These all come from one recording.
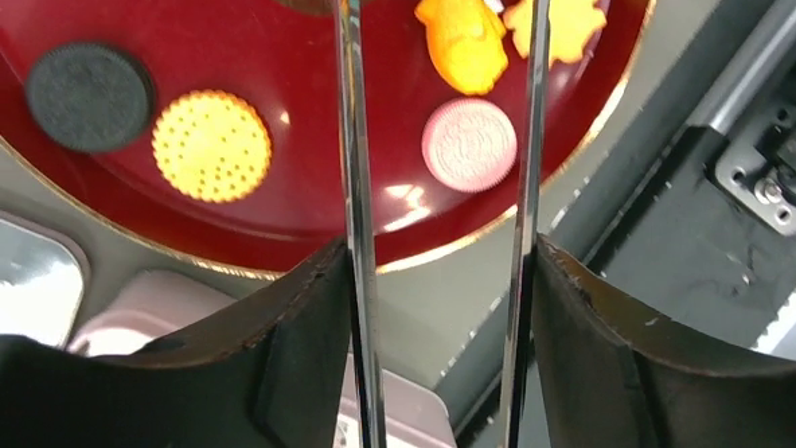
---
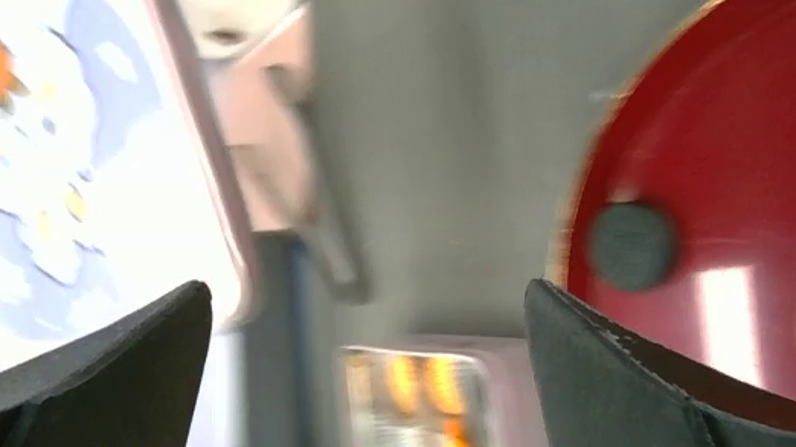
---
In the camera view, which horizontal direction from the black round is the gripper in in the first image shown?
right
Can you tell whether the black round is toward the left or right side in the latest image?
right
